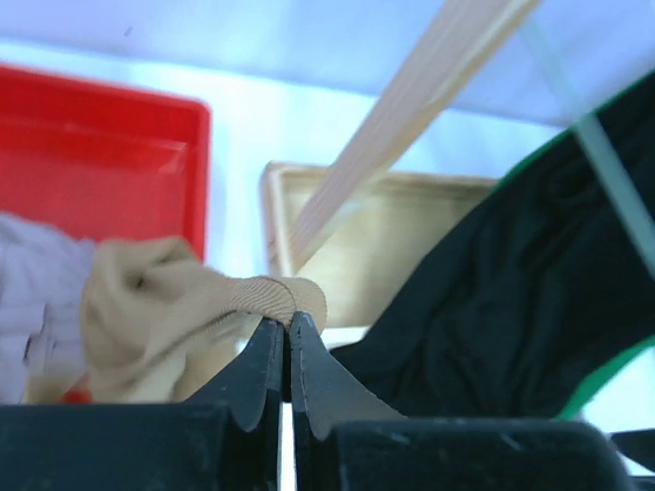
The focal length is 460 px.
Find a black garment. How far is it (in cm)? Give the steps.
Pixel: (535, 289)
Edge pixels: (446, 237), (578, 382)
Size in pixels = √((578 − 446)² + (382 − 237)²) = 196 px
True size ≈ 24.6 cm
Depth = focal length × true size ÷ size in pixels = 460 × 24.6 ÷ 196 = 57.7 cm
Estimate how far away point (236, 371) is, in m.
0.094
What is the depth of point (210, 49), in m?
0.658
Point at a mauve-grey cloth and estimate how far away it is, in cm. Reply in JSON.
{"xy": [1, 277], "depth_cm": 45.6}
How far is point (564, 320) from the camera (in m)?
0.563
